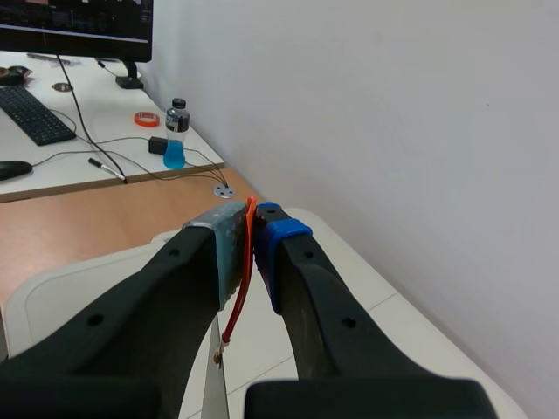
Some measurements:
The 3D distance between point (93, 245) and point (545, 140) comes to 90.3 cm.
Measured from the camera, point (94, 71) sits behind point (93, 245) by 74.2 cm.
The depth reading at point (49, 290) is 44.7 cm.
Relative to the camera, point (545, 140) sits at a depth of 50.5 cm.
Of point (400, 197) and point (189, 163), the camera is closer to point (400, 197).
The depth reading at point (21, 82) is 126.2 cm.
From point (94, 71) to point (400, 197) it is 149.6 cm.
